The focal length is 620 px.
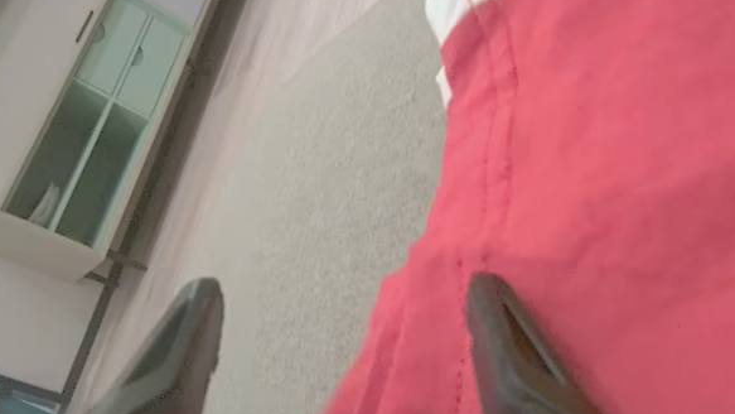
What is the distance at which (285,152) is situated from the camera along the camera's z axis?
404 mm

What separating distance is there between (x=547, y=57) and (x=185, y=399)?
0.299ft

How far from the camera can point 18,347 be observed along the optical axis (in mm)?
2018

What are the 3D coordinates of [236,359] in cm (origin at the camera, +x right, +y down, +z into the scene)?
(-6.8, 7.8, 31.3)

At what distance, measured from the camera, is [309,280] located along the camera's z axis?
0.283 m

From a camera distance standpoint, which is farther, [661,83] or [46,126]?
[46,126]

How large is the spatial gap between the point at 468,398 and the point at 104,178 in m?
2.230

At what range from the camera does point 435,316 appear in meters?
0.110

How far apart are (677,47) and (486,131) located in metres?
0.037

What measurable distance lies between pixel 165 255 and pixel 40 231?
41.4cm

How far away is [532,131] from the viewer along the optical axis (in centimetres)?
11.9

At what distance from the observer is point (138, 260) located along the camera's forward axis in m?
2.215

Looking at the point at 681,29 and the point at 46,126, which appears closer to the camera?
the point at 681,29

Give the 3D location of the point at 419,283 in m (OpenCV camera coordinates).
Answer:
(0.009, 0.014, 0.114)

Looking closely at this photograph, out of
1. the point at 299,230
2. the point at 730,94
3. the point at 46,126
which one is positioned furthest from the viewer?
the point at 46,126

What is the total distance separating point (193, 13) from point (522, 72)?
2564mm

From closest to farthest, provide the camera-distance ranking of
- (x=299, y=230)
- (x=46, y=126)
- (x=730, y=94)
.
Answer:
(x=730, y=94) → (x=299, y=230) → (x=46, y=126)

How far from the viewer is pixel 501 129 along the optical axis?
12.4 centimetres

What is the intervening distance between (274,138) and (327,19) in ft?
4.357

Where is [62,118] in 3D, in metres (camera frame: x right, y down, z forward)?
(-1.041, -0.303, 2.088)

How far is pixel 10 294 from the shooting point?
2045 millimetres

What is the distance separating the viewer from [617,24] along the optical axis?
11.4 centimetres
